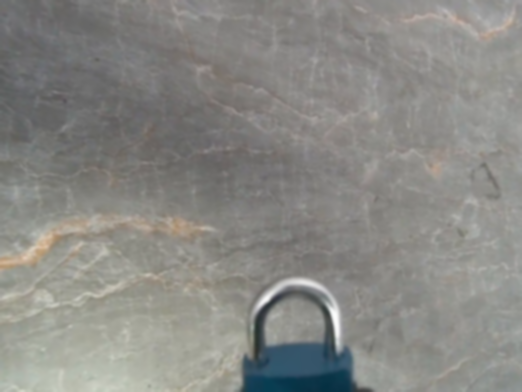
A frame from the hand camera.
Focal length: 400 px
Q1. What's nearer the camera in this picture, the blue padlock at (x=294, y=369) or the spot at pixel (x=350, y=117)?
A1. blue padlock at (x=294, y=369)

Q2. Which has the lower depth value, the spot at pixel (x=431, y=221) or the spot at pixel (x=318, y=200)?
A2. spot at pixel (x=318, y=200)

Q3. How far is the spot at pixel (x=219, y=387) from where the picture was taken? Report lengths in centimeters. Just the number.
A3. 27.2

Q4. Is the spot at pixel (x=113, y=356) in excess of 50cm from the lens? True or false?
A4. false

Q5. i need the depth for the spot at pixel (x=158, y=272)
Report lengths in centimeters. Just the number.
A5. 26.0

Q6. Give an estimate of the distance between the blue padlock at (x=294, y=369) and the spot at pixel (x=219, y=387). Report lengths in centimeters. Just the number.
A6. 20.7

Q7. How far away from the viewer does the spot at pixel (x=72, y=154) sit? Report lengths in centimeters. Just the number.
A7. 24.4

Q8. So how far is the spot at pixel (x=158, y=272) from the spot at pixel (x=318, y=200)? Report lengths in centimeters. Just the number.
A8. 12.9

